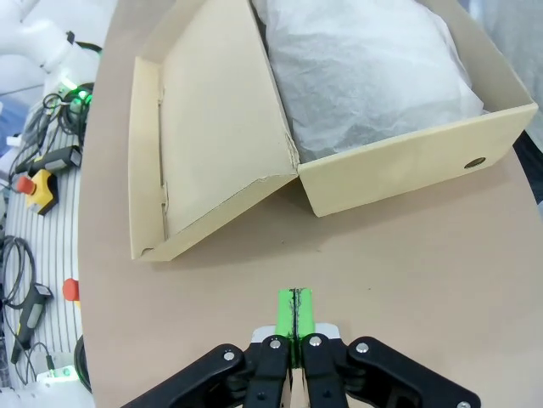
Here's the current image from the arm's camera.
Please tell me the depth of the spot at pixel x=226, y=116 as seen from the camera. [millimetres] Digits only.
270
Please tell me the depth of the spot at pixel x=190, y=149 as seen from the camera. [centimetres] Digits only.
32.2
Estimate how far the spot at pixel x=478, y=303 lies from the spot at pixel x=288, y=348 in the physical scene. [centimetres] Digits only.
25.1
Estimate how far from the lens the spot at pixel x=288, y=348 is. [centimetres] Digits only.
10.1
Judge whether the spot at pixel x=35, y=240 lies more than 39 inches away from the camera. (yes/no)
No.
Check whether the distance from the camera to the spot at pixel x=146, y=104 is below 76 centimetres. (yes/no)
Yes.
